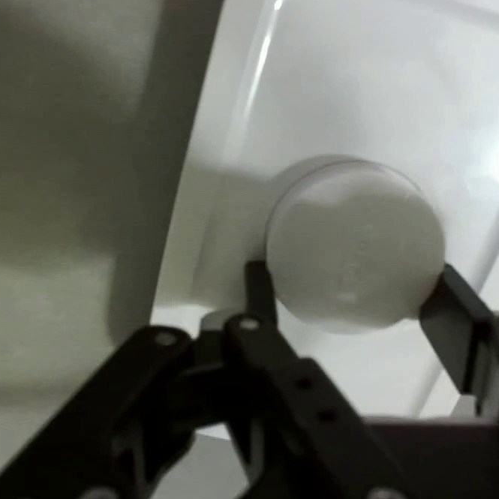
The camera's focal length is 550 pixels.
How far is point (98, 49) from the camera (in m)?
0.166
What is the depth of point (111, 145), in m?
0.178
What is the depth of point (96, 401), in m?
0.097
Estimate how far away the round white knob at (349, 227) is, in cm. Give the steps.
Actual size ≈ 5.3 cm
Endpoints: (331, 164), (378, 329)
Size in the image = √((378 − 331)² + (329 − 164)²) = 172 px
Distance from the camera = focal length × actual size / size in the image = 550 × 5.3 / 172 = 16.9 cm
